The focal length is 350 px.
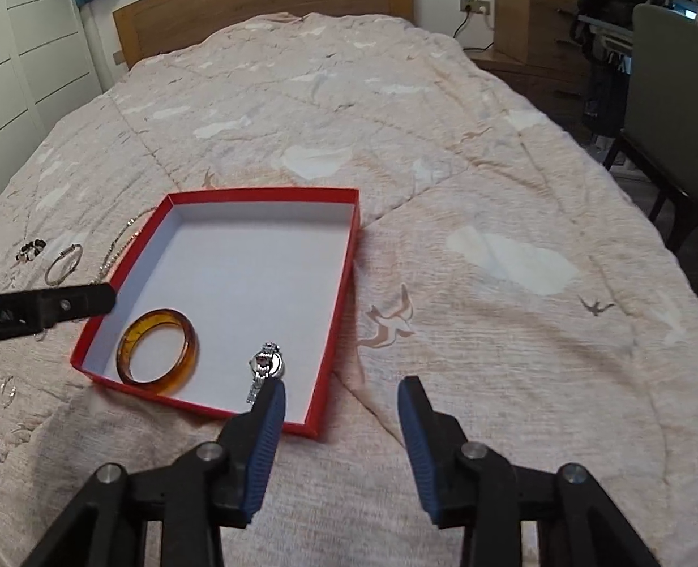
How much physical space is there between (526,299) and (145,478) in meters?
0.256

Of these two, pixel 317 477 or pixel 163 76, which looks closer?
pixel 317 477

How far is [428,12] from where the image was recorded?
1354 mm

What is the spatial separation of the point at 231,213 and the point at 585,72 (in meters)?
1.762

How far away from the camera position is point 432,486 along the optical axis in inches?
2.71

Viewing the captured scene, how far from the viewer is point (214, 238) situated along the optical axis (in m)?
0.333

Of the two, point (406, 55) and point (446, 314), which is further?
point (406, 55)

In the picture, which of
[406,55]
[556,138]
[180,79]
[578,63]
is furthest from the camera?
[578,63]

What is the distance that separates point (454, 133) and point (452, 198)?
0.552 feet

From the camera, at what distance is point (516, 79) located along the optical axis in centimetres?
128.1

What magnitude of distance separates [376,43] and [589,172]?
86.9 cm

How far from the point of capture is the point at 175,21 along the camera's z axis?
1260mm

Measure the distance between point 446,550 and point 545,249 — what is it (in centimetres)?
25.1

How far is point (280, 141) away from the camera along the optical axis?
47.6 centimetres

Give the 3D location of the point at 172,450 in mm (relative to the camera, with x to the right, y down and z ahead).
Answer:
(-114, 108, 186)

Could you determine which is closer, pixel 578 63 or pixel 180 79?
pixel 180 79

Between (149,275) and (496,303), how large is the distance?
308mm

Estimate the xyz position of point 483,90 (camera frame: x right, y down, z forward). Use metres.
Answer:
(0.251, -0.360, 0.543)

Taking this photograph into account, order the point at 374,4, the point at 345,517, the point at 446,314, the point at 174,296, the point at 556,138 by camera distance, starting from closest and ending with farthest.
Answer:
the point at 345,517, the point at 446,314, the point at 174,296, the point at 556,138, the point at 374,4

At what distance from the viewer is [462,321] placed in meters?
0.234

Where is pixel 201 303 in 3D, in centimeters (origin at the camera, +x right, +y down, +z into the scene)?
(-12.6, 1.6, 28.0)

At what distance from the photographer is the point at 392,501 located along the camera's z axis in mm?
163

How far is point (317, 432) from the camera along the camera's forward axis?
0.191m
